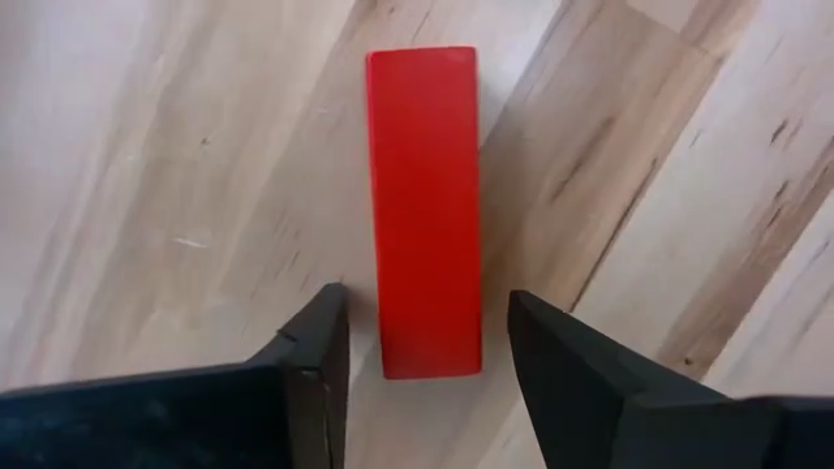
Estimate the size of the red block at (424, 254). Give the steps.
True span ≈ 6.9 cm
Edge pixels: (421, 49), (426, 377)
Span in pixels = √((426 - 421)² + (377 - 49)²) = 328 px
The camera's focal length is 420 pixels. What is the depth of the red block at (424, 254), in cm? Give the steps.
Depth = focal length · true span / span in pixels = 420 · 6.9 / 328 = 8.8 cm
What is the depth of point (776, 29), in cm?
9.9
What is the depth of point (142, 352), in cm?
10.7
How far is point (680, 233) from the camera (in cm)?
10.7
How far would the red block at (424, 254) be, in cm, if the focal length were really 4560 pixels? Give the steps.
Depth = focal length · true span / span in pixels = 4560 · 6.9 / 328 = 95.9 cm
